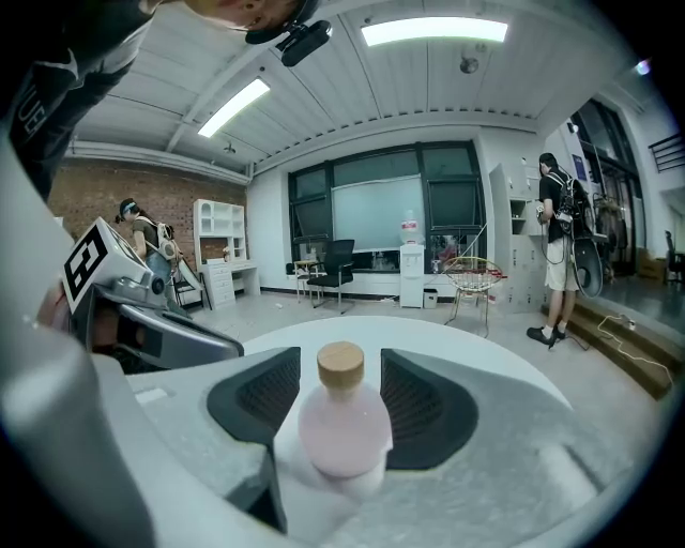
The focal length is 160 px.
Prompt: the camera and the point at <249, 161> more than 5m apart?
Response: nope

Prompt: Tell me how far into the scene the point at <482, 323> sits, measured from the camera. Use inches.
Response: 53.5in.

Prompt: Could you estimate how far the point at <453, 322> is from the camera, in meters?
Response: It's roughly 1.507m from the lens.

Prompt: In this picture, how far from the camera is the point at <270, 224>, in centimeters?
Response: 317.3cm.

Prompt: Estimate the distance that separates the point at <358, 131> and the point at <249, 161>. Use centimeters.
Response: 232.2cm or so.

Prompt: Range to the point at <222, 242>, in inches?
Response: I'd say 114.3in.

